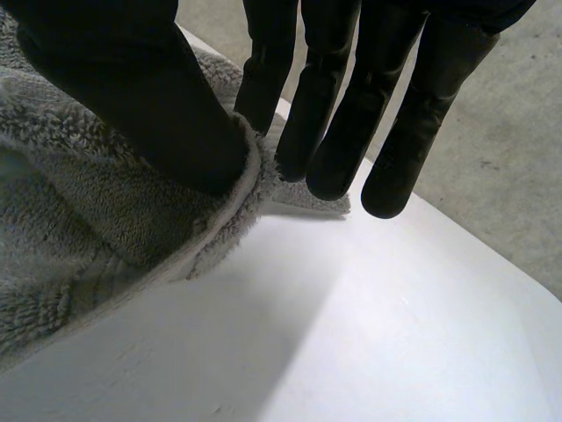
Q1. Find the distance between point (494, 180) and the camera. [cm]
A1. 56.8 cm

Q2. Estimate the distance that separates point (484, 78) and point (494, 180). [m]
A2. 0.164 m

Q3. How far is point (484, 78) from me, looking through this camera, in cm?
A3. 53.4 cm

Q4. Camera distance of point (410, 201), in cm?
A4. 57.1 cm

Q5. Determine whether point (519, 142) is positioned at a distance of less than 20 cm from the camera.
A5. no

